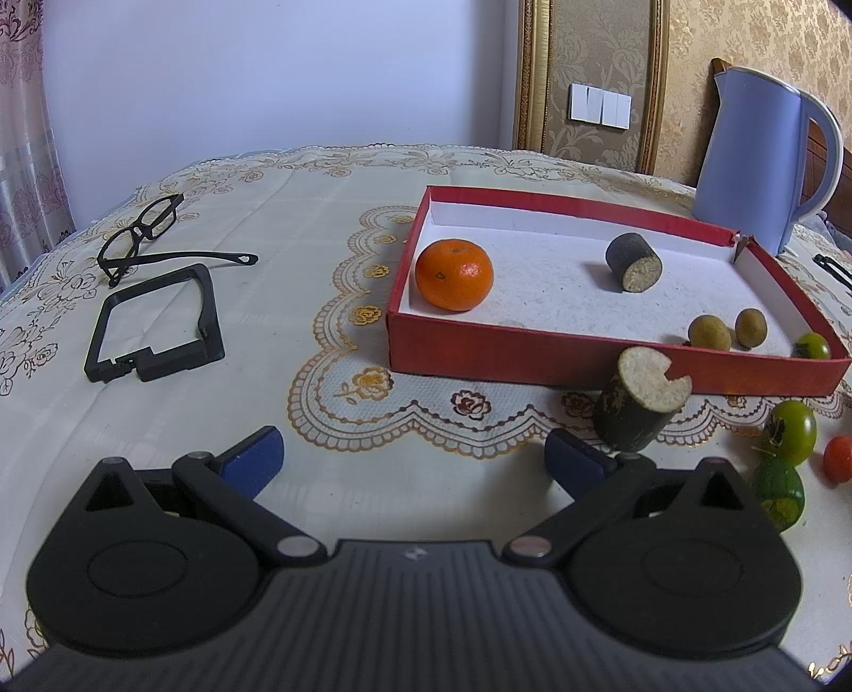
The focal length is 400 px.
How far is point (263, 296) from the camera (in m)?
0.238
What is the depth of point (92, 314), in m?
0.226
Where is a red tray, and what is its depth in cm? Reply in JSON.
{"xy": [537, 332], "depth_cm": 15.7}
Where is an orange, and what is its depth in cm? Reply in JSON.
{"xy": [453, 272], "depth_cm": 20.4}
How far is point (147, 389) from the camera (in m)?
0.171
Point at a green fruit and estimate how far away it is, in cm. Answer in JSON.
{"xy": [708, 332], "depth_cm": 17.5}
